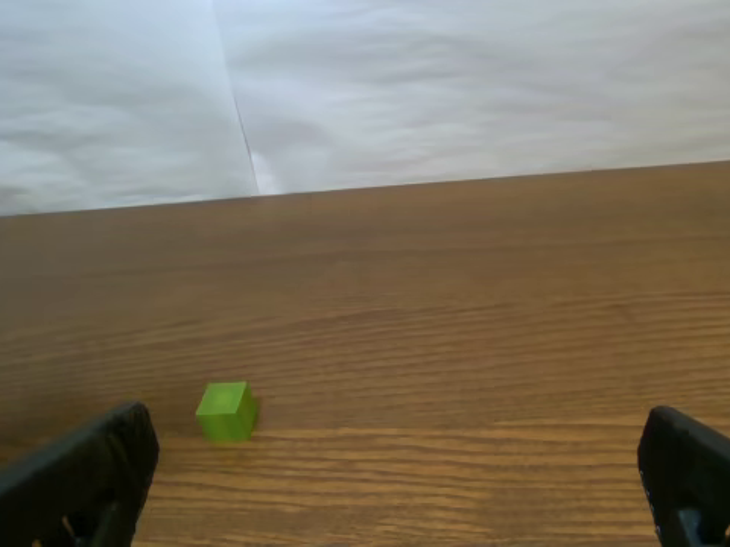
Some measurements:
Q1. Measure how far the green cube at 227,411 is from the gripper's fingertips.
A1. 23.8 centimeters

